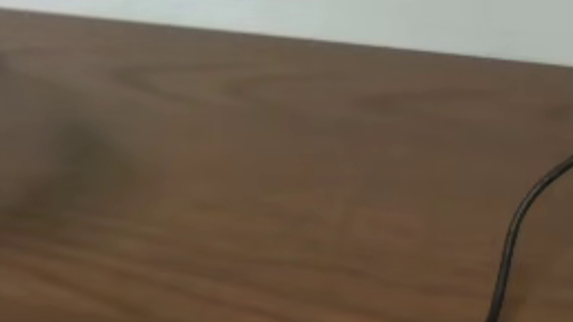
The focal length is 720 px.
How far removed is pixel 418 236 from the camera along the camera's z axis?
0.391 metres

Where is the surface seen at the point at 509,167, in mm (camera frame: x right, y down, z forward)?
(142, 4, 443)

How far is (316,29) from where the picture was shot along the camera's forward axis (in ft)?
2.077

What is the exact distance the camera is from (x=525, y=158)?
1.477 feet

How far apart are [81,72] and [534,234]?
37.5 cm

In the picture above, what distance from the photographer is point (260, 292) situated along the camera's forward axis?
0.364m

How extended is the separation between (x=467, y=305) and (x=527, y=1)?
1.042ft

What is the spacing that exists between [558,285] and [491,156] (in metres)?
0.127

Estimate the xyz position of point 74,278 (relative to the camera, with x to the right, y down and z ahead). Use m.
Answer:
(-0.100, 0.058, 0.385)

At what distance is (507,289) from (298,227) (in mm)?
120

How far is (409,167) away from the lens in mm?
452

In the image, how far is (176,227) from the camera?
41.5 centimetres

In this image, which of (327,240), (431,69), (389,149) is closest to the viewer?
(327,240)

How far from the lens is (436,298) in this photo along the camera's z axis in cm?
34.8

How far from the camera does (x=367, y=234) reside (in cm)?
39.7

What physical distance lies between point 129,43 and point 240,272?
32.3cm

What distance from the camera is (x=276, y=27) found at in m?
0.643

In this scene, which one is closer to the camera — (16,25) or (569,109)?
(569,109)

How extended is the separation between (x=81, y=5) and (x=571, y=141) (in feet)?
1.480

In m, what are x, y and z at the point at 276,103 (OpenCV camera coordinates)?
(-0.004, -0.042, 0.538)

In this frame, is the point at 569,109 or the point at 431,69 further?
the point at 431,69

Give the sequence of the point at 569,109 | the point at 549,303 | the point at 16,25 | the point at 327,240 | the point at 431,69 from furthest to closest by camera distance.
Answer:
1. the point at 16,25
2. the point at 431,69
3. the point at 569,109
4. the point at 327,240
5. the point at 549,303
